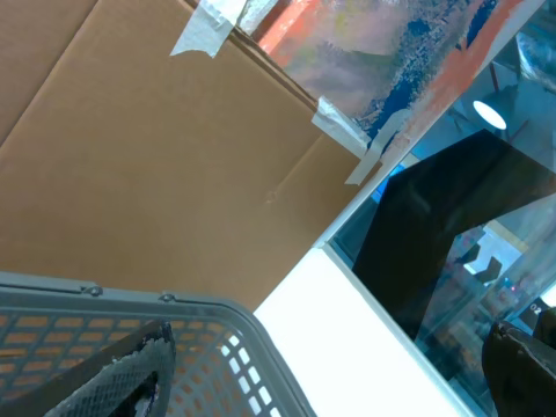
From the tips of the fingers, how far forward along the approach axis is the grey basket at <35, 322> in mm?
~226 mm.
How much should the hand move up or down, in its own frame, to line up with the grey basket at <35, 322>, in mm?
Down: 206 mm.
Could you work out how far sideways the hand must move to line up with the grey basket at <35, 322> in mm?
Left: 306 mm.
